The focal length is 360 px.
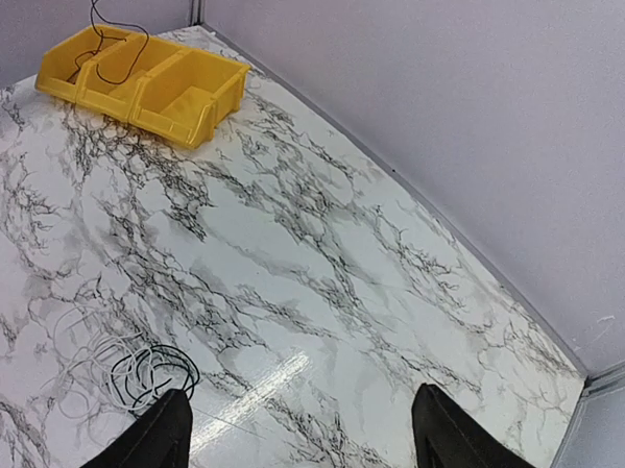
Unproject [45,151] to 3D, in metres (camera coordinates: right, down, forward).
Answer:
(-0.412, -0.126, 0.439)

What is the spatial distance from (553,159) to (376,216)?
272 mm

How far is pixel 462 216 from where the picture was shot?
0.556 m

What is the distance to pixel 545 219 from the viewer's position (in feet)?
1.475

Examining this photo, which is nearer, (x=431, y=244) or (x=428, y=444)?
(x=428, y=444)

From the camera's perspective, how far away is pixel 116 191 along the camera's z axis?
435mm

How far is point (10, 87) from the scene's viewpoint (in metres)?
0.501

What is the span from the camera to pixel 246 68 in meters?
0.540

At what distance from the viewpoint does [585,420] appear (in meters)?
0.409

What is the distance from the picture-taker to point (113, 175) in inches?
17.62

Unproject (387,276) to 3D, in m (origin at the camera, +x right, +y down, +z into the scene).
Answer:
(0.100, 0.057, 0.470)

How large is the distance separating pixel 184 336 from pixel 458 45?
50.7 centimetres

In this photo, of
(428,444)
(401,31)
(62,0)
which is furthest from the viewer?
(62,0)

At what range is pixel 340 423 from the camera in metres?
0.345

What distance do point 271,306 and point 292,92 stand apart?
455mm

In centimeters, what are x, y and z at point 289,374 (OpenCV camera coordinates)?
(-2.4, 15.0, 36.4)

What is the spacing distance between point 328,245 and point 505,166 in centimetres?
28.1

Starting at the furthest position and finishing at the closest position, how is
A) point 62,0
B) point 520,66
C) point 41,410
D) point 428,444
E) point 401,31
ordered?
1. point 62,0
2. point 401,31
3. point 520,66
4. point 41,410
5. point 428,444

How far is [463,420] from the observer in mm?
73

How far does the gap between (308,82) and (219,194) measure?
0.324 metres

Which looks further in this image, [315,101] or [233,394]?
[315,101]

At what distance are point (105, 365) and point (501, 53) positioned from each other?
0.598 m

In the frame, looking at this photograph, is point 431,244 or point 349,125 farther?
point 349,125
